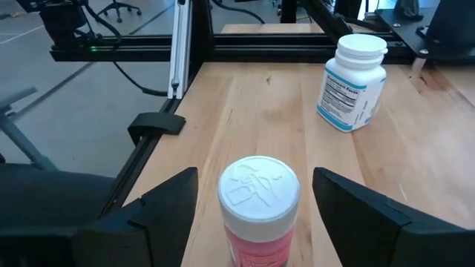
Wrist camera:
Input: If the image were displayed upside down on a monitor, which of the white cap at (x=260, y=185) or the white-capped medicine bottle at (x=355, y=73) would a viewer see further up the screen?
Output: the white cap
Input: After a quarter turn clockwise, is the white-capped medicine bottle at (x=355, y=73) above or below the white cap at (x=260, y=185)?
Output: below
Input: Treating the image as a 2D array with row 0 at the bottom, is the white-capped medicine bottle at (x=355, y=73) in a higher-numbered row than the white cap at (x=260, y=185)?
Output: yes
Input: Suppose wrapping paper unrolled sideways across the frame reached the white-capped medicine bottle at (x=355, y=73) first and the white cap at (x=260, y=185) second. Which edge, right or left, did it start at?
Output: right
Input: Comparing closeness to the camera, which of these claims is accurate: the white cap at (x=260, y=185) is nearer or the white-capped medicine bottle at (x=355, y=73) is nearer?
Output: the white cap is nearer
